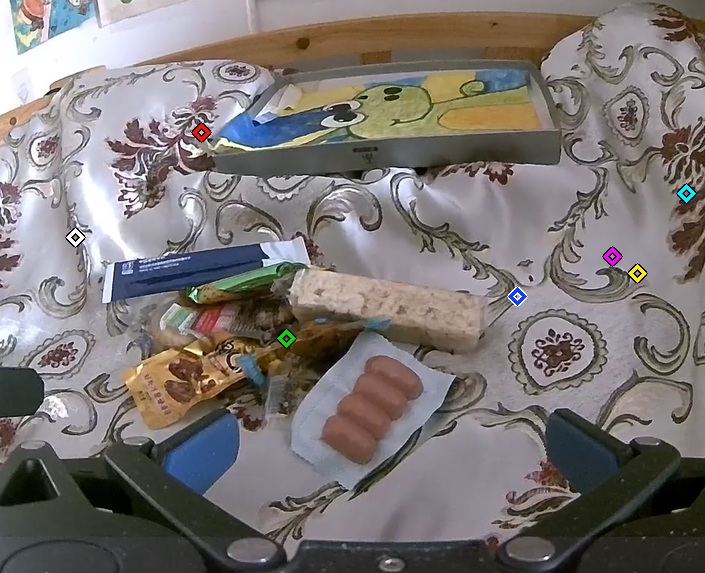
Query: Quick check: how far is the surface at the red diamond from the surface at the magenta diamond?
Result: 0.46 m
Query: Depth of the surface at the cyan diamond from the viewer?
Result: 0.31 m
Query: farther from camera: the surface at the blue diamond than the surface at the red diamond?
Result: No
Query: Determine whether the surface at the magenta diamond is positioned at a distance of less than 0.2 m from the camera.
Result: No
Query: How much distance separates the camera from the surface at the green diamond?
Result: 0.33 m
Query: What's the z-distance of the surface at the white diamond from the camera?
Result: 0.43 m
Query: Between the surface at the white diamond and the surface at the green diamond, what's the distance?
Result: 0.27 m
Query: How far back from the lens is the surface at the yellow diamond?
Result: 0.32 m
